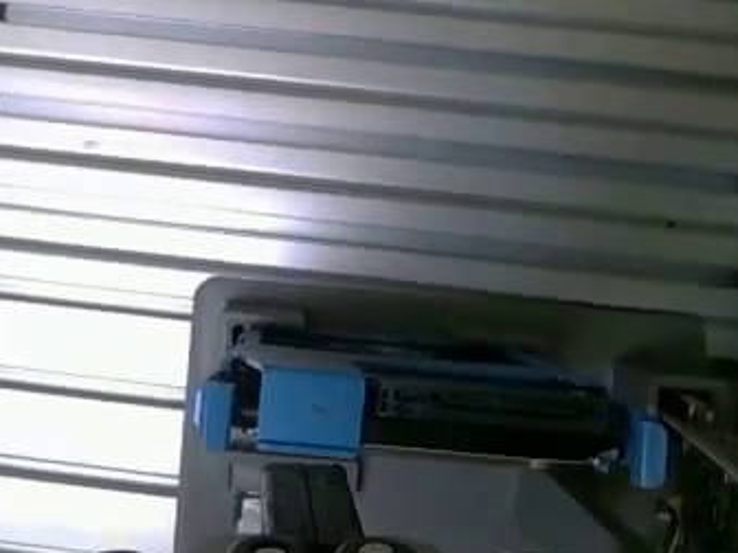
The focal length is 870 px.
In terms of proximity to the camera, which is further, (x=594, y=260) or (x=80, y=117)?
(x=594, y=260)

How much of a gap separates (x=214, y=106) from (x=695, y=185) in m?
0.206

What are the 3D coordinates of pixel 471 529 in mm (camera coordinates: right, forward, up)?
(42, 381, -108)

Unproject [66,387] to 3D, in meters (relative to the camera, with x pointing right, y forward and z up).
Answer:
(-0.132, 0.367, -0.049)

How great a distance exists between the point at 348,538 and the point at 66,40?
0.292 metres

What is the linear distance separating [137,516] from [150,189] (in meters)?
0.144

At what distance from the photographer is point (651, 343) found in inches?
15.32

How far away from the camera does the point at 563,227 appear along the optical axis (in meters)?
0.383

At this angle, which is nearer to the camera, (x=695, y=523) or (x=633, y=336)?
(x=695, y=523)

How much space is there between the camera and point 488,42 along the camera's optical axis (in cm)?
37.5

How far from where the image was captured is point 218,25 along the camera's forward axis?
36.3cm

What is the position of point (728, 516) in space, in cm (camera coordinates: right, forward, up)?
(12.4, 32.4, -8.4)

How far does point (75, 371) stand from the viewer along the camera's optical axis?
36.7 cm

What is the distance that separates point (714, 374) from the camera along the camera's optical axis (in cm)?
39.4

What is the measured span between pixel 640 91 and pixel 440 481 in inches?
7.30

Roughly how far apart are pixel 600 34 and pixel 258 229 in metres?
0.166

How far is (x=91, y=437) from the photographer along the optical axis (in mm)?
369

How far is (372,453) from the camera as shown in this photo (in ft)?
0.743

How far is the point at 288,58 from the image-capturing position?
14.45 inches

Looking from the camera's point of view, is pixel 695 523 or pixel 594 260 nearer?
pixel 695 523

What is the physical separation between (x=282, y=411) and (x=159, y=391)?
16.8cm
